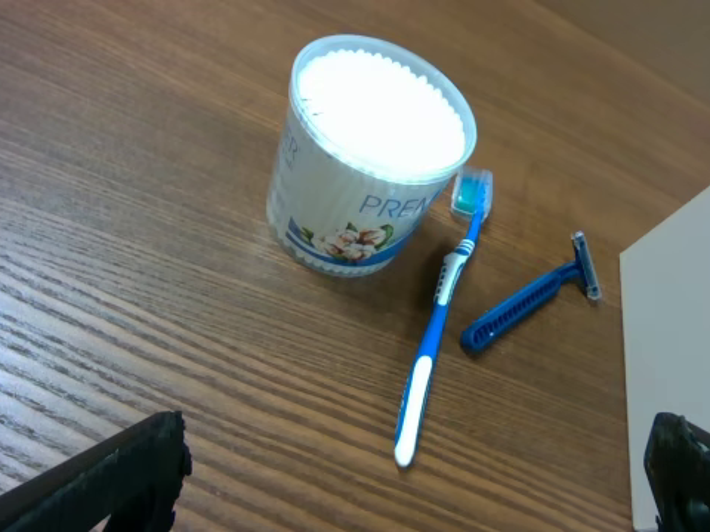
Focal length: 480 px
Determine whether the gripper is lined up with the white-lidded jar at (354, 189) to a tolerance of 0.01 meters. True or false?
false
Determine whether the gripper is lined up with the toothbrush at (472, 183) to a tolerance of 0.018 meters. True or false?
false
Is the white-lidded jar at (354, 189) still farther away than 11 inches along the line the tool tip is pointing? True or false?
false
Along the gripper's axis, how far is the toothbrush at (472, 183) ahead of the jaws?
22.8 centimeters
